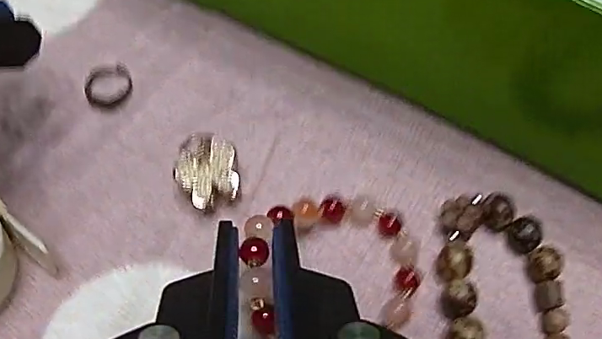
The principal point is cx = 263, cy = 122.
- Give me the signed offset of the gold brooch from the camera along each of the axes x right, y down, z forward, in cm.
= [-1.6, 2.3, 16.2]
